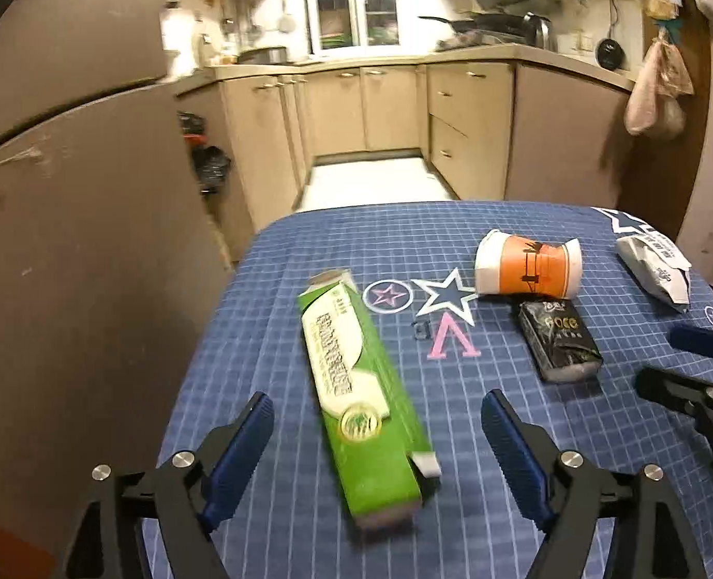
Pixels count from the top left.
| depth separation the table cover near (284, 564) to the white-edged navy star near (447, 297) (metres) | 0.140 |
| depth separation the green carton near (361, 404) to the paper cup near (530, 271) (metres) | 0.043 |
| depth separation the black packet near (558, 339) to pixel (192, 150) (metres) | 0.517 |
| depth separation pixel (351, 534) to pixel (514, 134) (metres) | 0.651 |
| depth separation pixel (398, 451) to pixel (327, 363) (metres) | 0.049 |
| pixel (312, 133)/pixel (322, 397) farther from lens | pixel (312, 133) |
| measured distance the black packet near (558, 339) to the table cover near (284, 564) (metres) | 0.213 |
